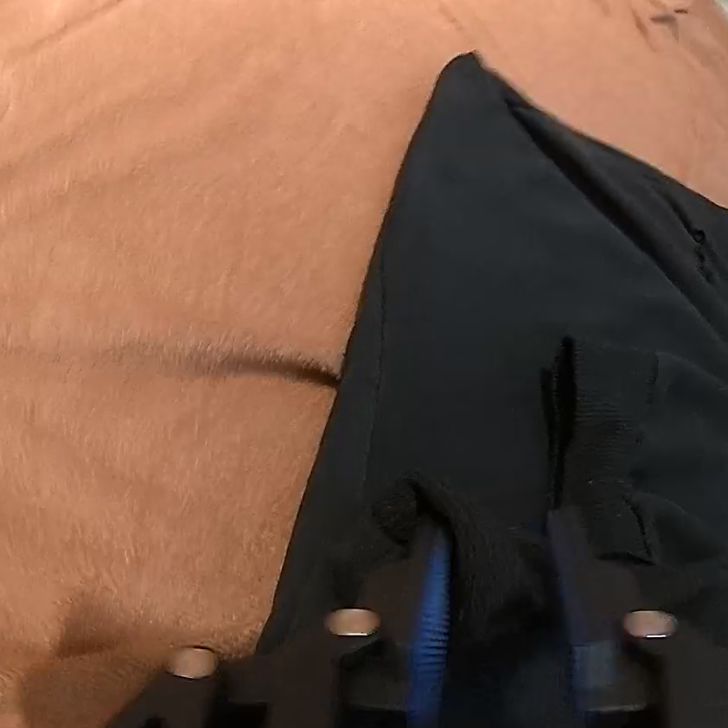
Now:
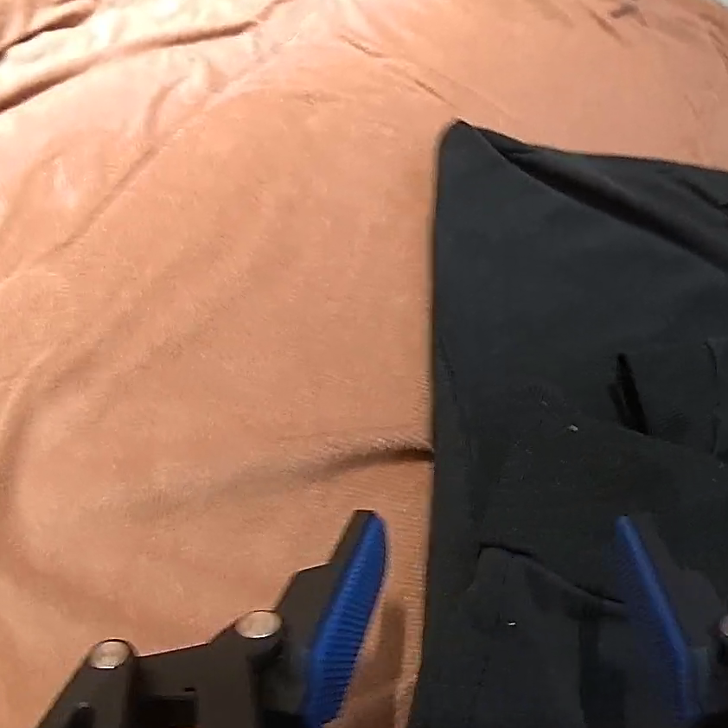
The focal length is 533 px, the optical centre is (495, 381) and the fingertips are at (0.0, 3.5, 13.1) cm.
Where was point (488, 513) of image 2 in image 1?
[388, 457]
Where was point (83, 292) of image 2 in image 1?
[26, 102]
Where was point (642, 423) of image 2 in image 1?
[570, 413]
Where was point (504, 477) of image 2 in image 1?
[409, 427]
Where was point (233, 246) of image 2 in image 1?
[197, 99]
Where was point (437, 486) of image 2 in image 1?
[335, 416]
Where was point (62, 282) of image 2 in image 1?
[10, 86]
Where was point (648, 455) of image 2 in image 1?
[566, 449]
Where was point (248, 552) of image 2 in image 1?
[108, 436]
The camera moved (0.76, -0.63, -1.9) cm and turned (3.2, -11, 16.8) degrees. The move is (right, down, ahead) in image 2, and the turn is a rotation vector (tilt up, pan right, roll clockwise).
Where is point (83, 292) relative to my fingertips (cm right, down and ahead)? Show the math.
Match in image 1: (26, 102)
Lens distortion: too large to triangulate
Depth by eye ≈ 15.9 cm
Right of the camera ≈ -16.0 cm
Down from the camera ≈ -3.4 cm
From the fingertips = (right, down, depth) - fingertips = (-16.0, -3.4, 15.9) - (0.0, 3.5, 13.1) = (-16.0, -6.9, 2.8) cm
Would closing now pinch that exact spot? no
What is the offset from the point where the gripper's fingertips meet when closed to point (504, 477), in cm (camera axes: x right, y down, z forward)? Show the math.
Match in image 1: (409, 427)
Lens distortion: small
Without the rotation = (409, 427) rotated by (-3.2, 11, -16.8) degrees = (532, 464)
Shift in x = 532 - 504 = 28 px
Pixels from centre = 532 - 495 = 37 px
Depth = (focal length * move right - pixels from centre * move ahead) / shift = (533 * 0.76 - 37 * (-1.9)) / 28 = (405.08 - (-70.3)) / 28 = 475.38 / 28 = 17.0 cm
Right of the camera = (x - centre x) * depth / focal length = (504 - 495) * 17.0 / 533 = 0.3 cm
Down from the camera = (y - centre y) * depth / focal length = (477 - 381) * 17.0 / 533 = 3.1 cm
From the fingertips = (right, down, depth) - fingertips = (0.3, 3.1, 17.0) - (0.0, 3.5, 13.1) = (0.3, -0.4, 3.9) cm
Would closing now pinch that exact spot? no
